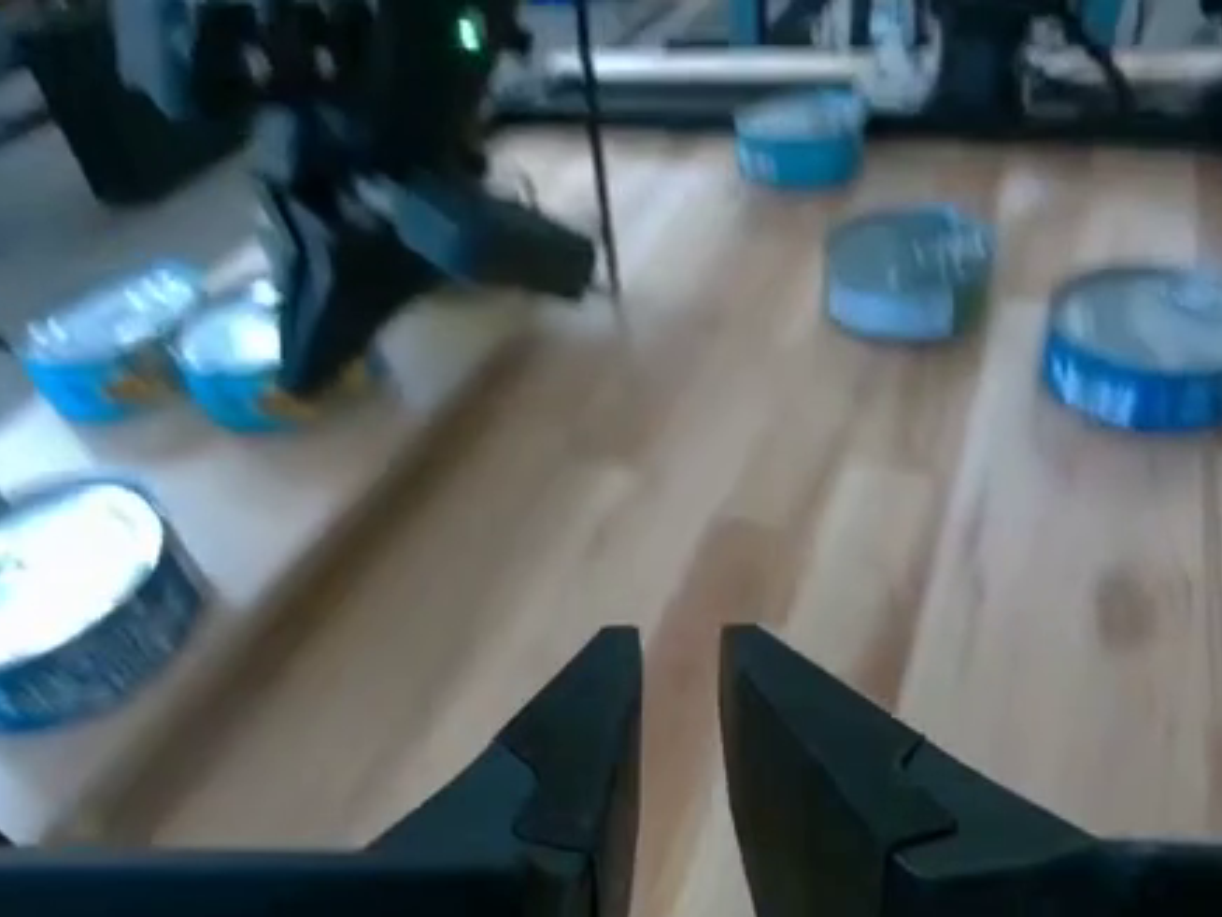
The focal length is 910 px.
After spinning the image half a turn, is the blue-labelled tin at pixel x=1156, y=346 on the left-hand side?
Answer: yes
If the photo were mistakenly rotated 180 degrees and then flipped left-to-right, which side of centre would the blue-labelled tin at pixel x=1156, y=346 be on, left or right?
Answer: right
